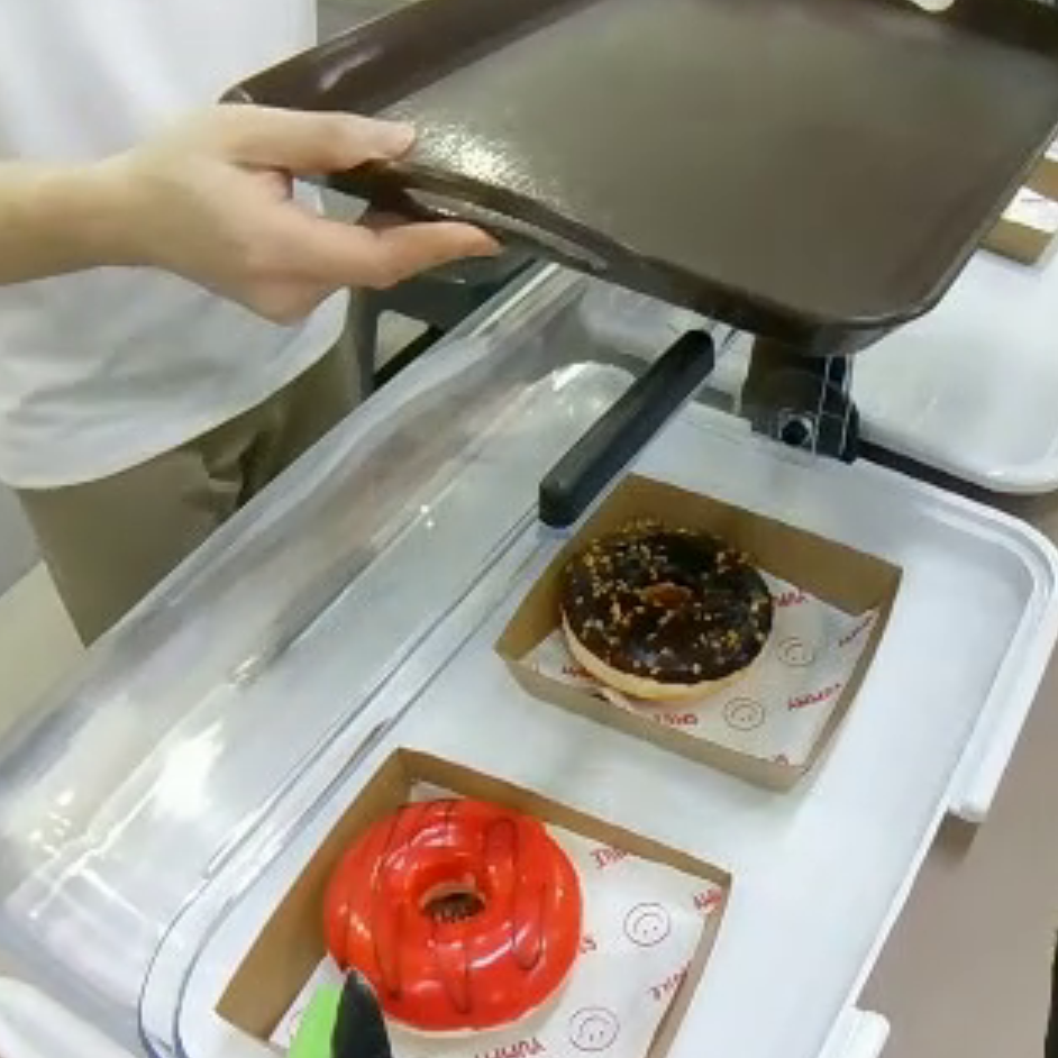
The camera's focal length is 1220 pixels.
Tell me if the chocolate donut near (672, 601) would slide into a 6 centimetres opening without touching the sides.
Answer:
no
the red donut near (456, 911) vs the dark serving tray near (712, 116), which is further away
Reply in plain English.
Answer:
Between the red donut near (456, 911) and the dark serving tray near (712, 116), the more distant from the lens is the dark serving tray.
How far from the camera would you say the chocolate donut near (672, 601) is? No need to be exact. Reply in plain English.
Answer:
The chocolate donut near (672, 601) appears at a camera distance of 53 centimetres.
